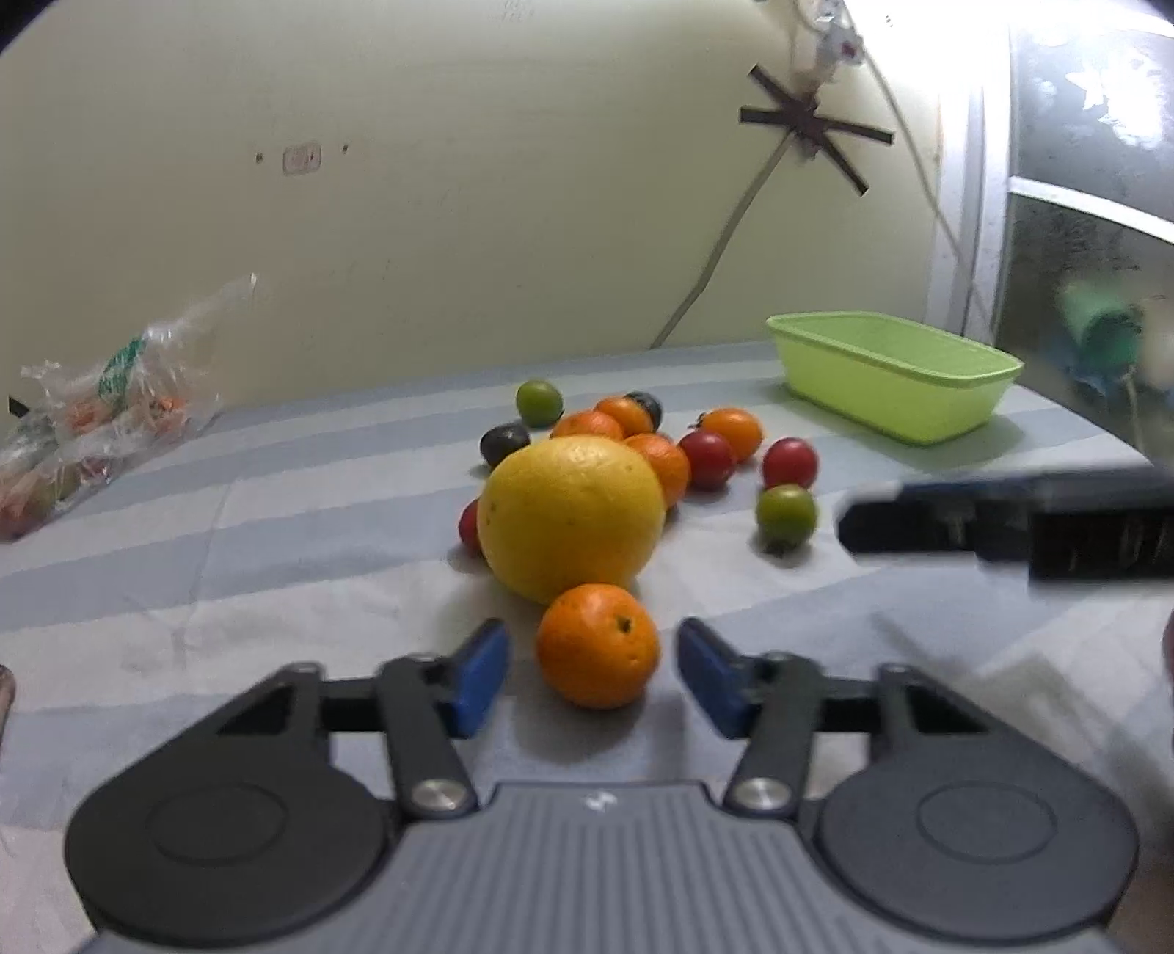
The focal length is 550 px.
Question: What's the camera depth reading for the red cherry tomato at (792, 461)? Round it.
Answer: 25 cm

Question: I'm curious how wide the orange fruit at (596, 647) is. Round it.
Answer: 4 cm

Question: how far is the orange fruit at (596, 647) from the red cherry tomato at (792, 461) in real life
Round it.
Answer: 15 cm

